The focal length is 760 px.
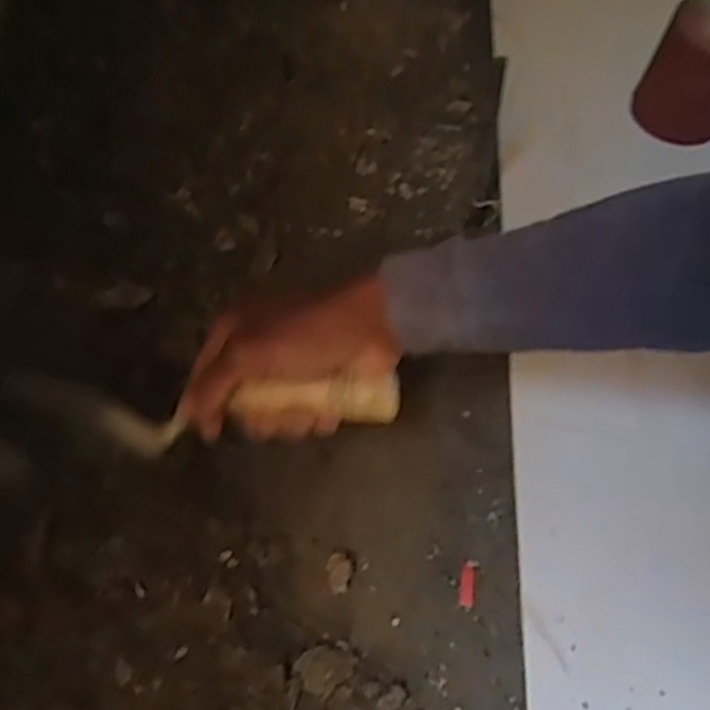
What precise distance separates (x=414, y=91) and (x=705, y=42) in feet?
0.911

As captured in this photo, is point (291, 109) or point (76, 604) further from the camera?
point (291, 109)

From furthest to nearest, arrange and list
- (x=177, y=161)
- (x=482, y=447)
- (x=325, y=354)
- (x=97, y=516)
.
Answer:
(x=177, y=161) > (x=482, y=447) > (x=97, y=516) > (x=325, y=354)

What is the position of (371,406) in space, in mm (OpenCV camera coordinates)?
(10, 33, 484)

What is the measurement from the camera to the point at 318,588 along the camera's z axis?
0.523 meters

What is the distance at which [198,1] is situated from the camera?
32.41 inches

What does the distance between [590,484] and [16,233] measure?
519 millimetres

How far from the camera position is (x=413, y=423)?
58.6cm

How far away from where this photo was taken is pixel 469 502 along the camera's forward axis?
553mm

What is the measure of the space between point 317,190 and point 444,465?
0.299m

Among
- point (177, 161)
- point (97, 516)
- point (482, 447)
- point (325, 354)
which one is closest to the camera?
point (325, 354)

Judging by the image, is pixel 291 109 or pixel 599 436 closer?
pixel 599 436

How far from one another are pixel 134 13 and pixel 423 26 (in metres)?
0.310

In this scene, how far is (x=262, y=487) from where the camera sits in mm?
546

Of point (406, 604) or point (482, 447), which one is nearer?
point (406, 604)

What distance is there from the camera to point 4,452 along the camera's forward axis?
0.524 metres

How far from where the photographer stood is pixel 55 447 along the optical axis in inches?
20.72

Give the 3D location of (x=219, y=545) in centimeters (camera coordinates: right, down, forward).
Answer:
(-9.3, 13.1, 52.2)

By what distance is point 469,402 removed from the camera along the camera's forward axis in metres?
0.597

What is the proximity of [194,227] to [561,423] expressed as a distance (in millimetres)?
363

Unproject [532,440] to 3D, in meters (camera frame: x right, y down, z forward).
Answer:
(0.128, 0.062, 0.548)

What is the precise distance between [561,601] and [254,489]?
22.4 cm

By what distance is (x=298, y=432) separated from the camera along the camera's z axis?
49.5cm
